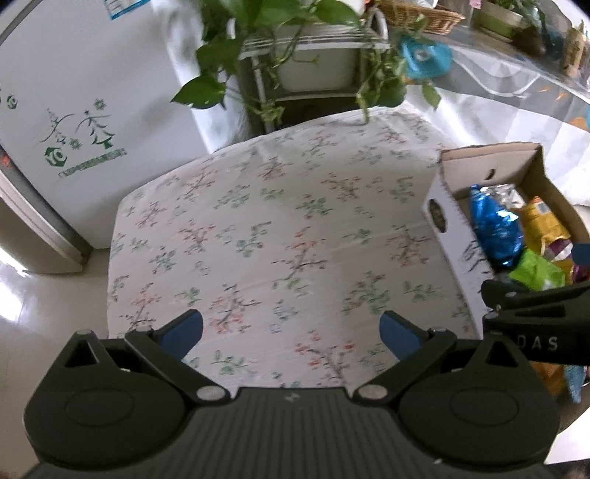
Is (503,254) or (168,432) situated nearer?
(168,432)

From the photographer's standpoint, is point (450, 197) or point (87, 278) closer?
point (450, 197)

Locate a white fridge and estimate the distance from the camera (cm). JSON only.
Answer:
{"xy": [74, 122], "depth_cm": 32.1}

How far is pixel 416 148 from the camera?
370 millimetres

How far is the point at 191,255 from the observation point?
12.24 inches

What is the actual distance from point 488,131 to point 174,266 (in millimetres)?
662

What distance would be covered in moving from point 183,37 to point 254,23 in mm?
145

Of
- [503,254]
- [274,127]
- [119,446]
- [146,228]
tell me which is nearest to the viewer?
[119,446]

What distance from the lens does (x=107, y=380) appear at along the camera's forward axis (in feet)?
0.18

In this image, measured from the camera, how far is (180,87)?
1.015ft

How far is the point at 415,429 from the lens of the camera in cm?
4.4

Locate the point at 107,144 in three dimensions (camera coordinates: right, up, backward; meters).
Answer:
(-0.321, 0.179, -0.375)

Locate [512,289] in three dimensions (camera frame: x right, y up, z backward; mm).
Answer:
(119, -23, -111)

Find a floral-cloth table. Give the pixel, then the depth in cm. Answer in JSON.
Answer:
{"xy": [280, 236], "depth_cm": 30.8}

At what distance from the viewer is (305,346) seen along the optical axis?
238 mm

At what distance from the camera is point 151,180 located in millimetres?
457

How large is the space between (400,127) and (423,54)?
0.497 feet

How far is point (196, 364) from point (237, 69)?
347 millimetres

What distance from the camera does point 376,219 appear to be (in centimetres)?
30.5
